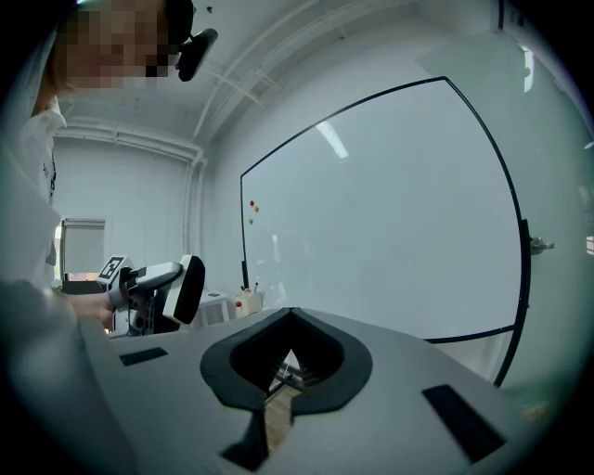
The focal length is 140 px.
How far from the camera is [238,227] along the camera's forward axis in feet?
5.288

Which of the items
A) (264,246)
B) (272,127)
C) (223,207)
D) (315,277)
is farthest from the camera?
(223,207)

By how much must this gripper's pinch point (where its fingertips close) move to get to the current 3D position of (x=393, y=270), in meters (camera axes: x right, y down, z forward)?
(0.302, 0.052, 0.262)

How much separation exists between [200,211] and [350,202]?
2.400 m

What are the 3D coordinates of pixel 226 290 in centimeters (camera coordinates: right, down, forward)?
(-97.1, 77.5, 178.0)

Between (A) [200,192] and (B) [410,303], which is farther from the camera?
(A) [200,192]

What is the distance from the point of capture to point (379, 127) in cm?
37.6

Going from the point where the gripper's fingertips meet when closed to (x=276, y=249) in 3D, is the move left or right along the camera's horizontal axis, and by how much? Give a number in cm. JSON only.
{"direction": "left", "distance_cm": 8.9}

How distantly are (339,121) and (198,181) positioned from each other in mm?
2491

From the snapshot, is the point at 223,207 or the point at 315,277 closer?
the point at 315,277

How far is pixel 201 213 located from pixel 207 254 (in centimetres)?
68.8

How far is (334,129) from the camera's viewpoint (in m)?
0.481

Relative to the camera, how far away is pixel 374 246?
0.408m

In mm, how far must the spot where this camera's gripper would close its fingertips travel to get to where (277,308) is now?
643

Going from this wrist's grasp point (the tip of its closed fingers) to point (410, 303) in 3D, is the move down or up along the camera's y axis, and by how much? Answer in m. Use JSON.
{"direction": "down", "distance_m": 0.151}

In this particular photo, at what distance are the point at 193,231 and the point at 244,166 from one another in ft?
4.291

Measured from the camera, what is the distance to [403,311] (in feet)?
1.103

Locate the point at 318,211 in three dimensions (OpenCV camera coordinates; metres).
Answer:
(0.089, -0.097, 0.536)

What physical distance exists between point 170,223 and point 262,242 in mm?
1971

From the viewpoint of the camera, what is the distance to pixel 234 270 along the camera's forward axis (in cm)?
165.6

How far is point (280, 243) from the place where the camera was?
0.654m

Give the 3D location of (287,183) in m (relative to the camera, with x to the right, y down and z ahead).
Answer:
(-0.041, -0.251, 0.639)

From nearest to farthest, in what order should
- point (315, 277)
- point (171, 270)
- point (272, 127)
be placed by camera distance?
point (171, 270) → point (315, 277) → point (272, 127)

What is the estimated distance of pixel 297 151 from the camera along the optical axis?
0.601 metres

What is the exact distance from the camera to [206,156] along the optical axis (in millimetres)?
2190

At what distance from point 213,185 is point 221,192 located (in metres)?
0.506
